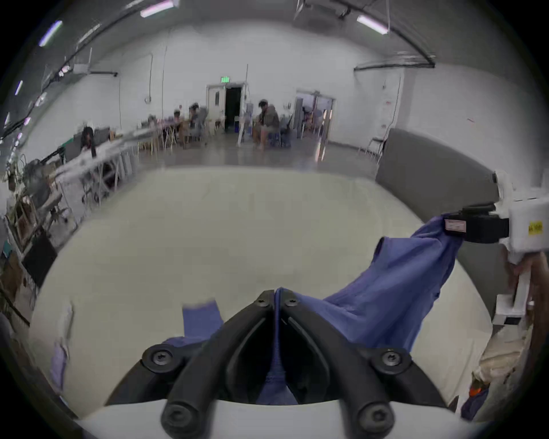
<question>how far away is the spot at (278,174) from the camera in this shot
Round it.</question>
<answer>104 cm</answer>
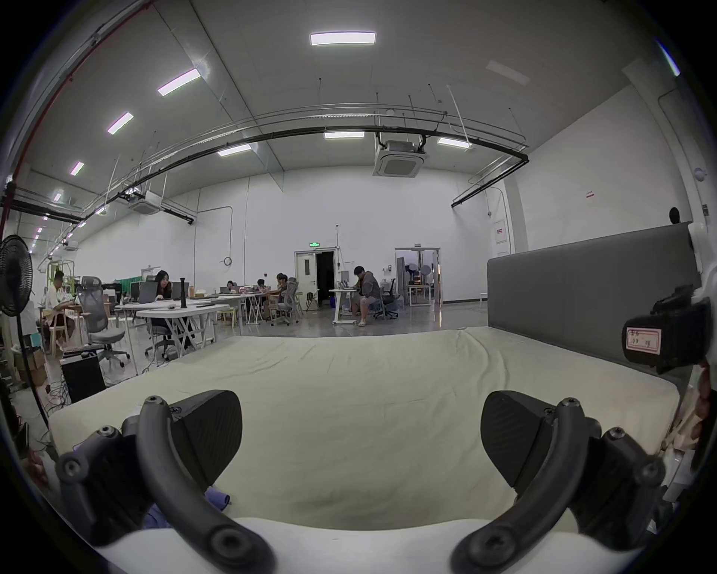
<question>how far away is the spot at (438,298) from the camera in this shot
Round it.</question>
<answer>736 cm</answer>
